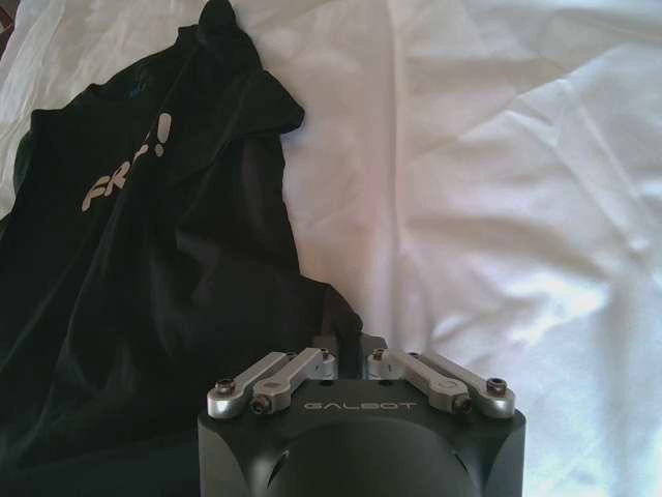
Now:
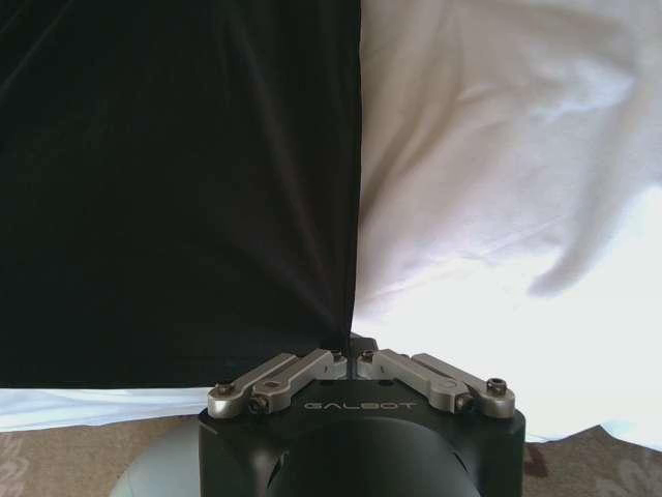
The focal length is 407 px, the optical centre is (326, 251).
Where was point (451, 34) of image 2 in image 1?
[407, 266]
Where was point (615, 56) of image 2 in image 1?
[574, 267]
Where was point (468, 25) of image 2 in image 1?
[420, 254]
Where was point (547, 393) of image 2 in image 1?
out of view
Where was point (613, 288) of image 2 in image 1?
out of view
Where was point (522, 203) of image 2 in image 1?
[535, 447]
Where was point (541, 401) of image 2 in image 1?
out of view
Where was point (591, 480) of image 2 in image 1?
out of view
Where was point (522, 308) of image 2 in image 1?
out of view
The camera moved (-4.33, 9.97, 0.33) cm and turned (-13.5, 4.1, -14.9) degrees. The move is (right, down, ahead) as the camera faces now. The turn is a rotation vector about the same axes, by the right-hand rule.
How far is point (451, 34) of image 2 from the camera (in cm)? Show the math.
Same point in image 1: (407, 266)
Lens distortion: small
Corrected for the turn = (407, 266) rotated by (13.5, -4.1, 14.9) degrees = (384, 187)
Shift in y = 187 - 34 = 153 px
Pixels from centre = 187 - 251 = -64 px
Depth = (focal length * move down - pixels from centre * move ahead) / shift = (407 * 9.97 - (-64) * 0.33) / 153 = (4057.79 - (-21.12)) / 153 = 4078.91 / 153 = 26.7 cm
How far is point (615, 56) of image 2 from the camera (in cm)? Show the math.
Same point in image 1: (574, 267)
Lens distortion: small
Corrected for the turn = (574, 267) rotated by (13.5, -4.1, 14.9) degrees = (536, 230)
Shift in y = 230 - 56 = 174 px
Pixels from centre = 230 - 251 = -21 px
Depth = (focal length * move down - pixels from centre * move ahead) / shift = (407 * 9.97 - (-21) * 0.33) / 174 = (4057.79 - (-6.93)) / 174 = 4064.72 / 174 = 23.4 cm
